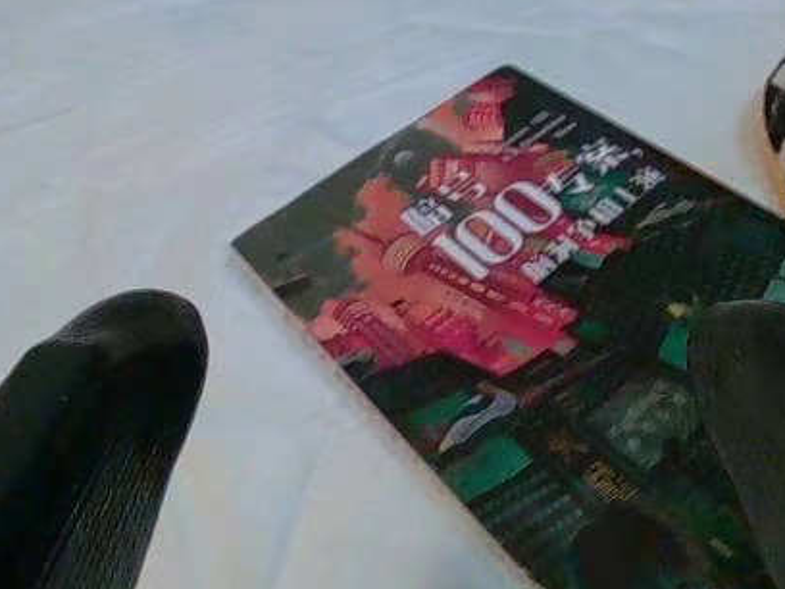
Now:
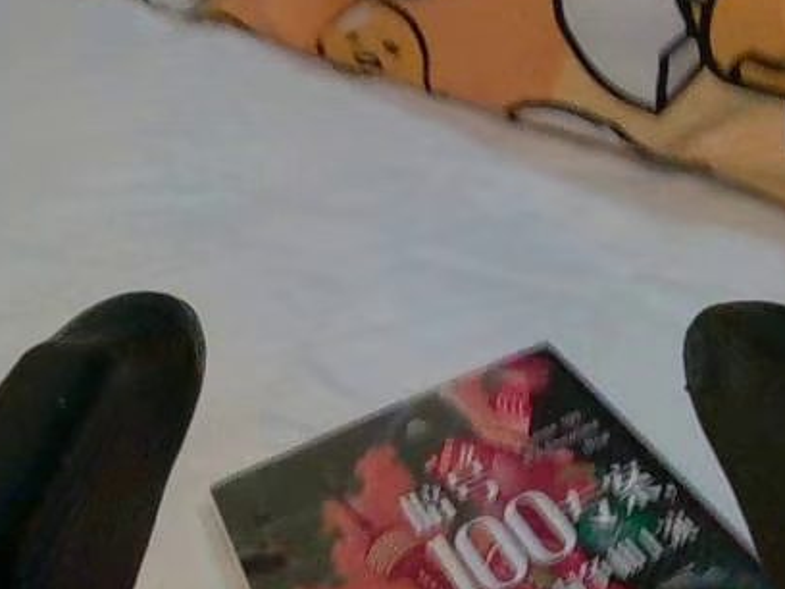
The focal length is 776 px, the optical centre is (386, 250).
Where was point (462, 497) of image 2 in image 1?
[456, 201]
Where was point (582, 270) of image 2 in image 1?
[573, 12]
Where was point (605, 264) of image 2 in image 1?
[596, 4]
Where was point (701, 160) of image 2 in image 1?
out of view
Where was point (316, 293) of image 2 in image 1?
[315, 62]
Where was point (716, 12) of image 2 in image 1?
out of view
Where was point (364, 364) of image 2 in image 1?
[363, 116]
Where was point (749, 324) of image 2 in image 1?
on the gripper
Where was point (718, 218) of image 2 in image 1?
out of view
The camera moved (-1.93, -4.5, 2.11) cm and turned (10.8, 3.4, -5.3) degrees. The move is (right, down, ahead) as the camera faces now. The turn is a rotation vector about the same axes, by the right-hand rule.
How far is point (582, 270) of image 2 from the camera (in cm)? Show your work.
Same point in image 1: (573, 12)
Lens distortion: small
Without the rotation = (573, 12) rotated by (-10.8, -3.4, 5.3) degrees = (533, 182)
Disparity in y = 182 − 270 = -88 px
Pixels from centre = 182 − 250 = -68 px
Depth = (focal length × move down − pixels from centre × move ahead) / disparity = (776 × (-4.5) − (-68) × 2.11) / (-88) = (-3492 − (-143.48)) / (-88) = -3348.52 / (-88) = 38.1 cm
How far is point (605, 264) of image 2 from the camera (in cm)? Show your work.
Same point in image 1: (596, 4)
Lens distortion: small
Without the rotation = (596, 4) rotated by (-10.8, -3.4, 5.3) degrees = (554, 177)
Disparity in y = 177 − 264 = -87 px
Pixels from centre = 177 − 250 = -73 px
Depth = (focal length × move down − pixels from centre × move ahead) / disparity = (776 × (-4.5) − (-73) × 2.11) / (-87) = (-3492 − (-154.03)) / (-87) = -3337.97 / (-87) = 38.4 cm
